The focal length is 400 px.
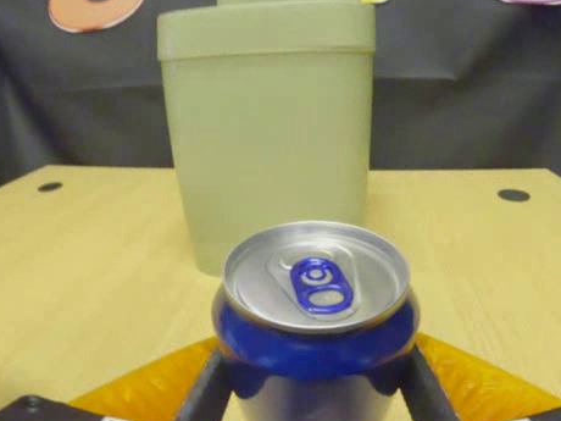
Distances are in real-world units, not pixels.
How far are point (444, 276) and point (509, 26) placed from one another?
1.909 ft

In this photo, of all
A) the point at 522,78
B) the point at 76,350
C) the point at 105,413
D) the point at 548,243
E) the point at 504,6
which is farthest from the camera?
the point at 522,78

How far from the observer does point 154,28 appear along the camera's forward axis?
0.725 m

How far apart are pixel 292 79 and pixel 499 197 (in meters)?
0.439

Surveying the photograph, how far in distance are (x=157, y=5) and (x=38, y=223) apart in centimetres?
56.1

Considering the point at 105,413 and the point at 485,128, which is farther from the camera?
the point at 485,128

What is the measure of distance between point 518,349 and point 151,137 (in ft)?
2.621

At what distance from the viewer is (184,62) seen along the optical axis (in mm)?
308

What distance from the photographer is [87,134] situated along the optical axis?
2.729 ft

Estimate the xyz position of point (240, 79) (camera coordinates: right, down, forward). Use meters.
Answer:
(-0.035, -0.122, 0.308)

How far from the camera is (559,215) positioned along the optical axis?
46.5 centimetres

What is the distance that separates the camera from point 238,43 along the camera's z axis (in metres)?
0.292

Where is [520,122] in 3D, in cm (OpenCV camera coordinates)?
(48.4, -19.3, 66.5)

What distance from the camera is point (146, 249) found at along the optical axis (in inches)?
18.39

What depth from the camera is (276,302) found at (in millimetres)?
98

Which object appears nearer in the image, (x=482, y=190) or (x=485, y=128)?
(x=482, y=190)

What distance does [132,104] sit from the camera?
790 millimetres

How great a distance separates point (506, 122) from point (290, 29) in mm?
597

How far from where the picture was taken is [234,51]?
0.296m

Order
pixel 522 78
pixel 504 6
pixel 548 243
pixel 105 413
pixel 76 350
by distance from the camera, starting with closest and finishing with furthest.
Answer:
pixel 105 413, pixel 76 350, pixel 548 243, pixel 504 6, pixel 522 78

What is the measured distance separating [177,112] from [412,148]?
54.5cm

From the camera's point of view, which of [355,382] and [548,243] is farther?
[548,243]

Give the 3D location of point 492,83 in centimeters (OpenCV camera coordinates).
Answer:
(41.2, -27.5, 64.5)
